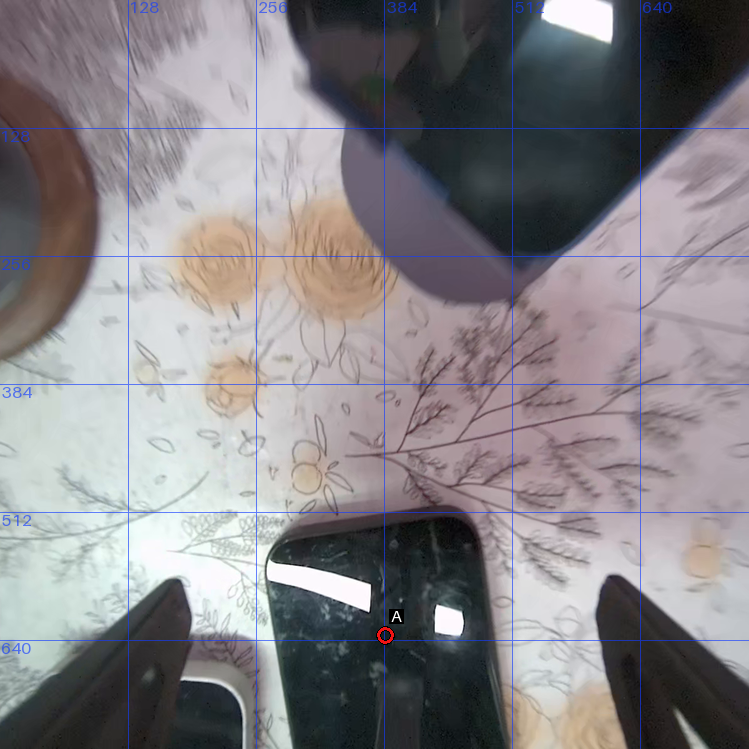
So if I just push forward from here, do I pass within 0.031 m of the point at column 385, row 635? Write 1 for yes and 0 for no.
0
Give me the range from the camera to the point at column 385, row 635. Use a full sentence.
The distance between the camera and the point at column 385, row 635 comes out to 0.138 m.
